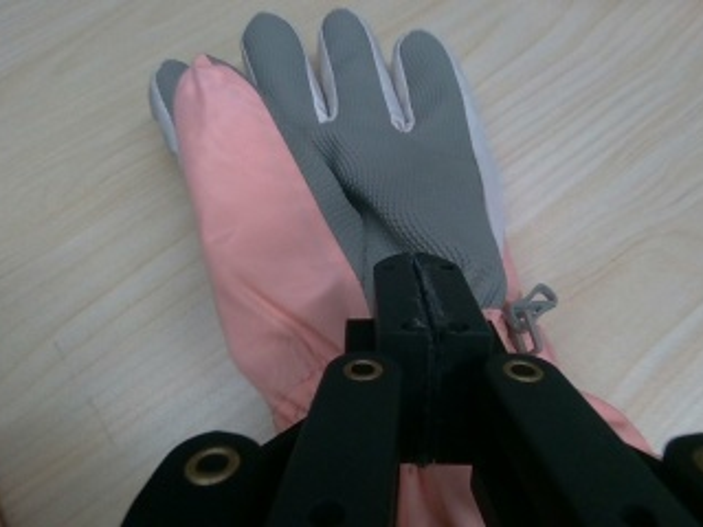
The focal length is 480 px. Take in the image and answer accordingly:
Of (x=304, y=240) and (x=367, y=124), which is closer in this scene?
(x=304, y=240)

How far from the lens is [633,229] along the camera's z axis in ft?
0.564

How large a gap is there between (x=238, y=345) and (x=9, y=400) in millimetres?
101

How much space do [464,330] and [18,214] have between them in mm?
196

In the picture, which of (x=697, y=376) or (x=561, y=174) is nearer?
(x=697, y=376)

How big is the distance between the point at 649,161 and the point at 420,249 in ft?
0.393

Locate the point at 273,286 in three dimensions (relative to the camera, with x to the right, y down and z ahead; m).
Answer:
(-0.019, 0.006, 0.119)

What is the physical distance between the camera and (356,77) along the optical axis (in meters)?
0.184

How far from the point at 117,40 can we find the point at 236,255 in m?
0.177

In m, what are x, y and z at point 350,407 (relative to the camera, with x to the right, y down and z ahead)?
(0.000, 0.019, 0.064)

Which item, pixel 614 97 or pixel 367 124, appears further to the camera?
pixel 614 97

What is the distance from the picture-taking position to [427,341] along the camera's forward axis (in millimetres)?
80

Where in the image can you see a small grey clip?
(528, 310)

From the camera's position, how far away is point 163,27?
0.238m

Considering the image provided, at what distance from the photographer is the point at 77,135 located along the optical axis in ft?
0.698

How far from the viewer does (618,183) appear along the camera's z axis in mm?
181

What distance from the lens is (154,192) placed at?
19.7cm

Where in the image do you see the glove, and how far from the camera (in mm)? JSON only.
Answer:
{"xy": [346, 185], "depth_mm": 149}

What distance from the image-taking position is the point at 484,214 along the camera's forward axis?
14.3 cm
